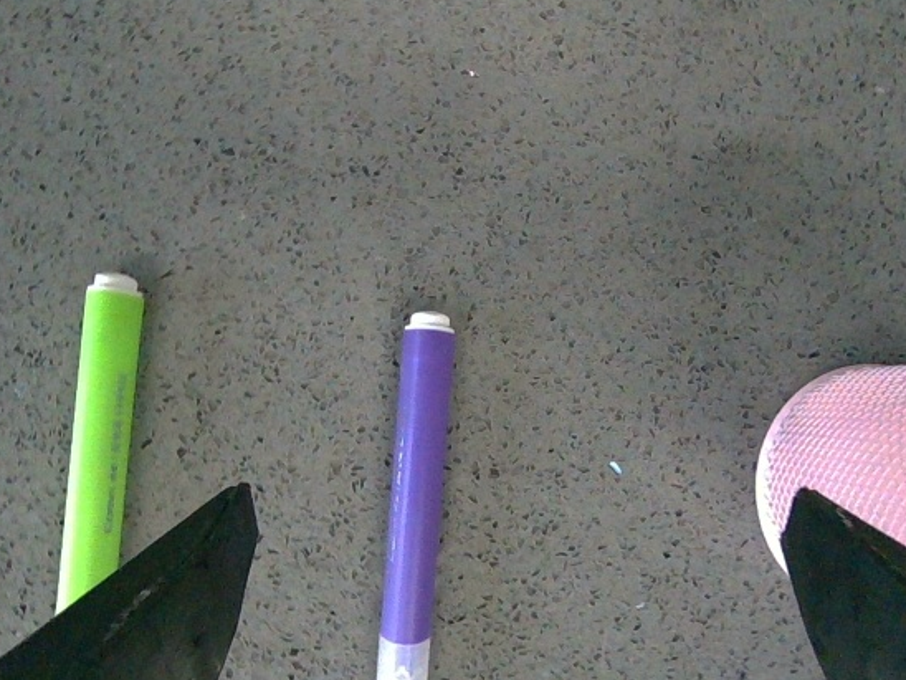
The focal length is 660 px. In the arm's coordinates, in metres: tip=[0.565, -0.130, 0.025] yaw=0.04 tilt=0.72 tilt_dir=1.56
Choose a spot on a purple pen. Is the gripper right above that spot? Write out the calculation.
Purple pen: at (429, 344)
Going straight down, the gripper lands at: (457, 508)
Error right in the image ≈ -0.012 m
Error up in the image ≈ 0.049 m
Image right, in the arm's axes = (cos(yaw), sin(yaw)) = (cos(0.04), sin(0.04)) = (0.999, 0.040)
Image up, in the arm's axes = (-sin(yaw), cos(yaw)) = (-0.040, 0.999)
Move = error right × image right + error up × image up = -0.012 × (0.999, 0.040) + 0.049 × (-0.040, 0.999) = (-0.014, 0.048) m
Target = tip + move = (0.565, -0.130) + (-0.014, 0.048) = (0.551, -0.082) m
Distance to move = √((-0.014)² + 0.048²) = 0.050 m
Lined up (within 0.02 m)? 0.050 ≥ 0.02, so no
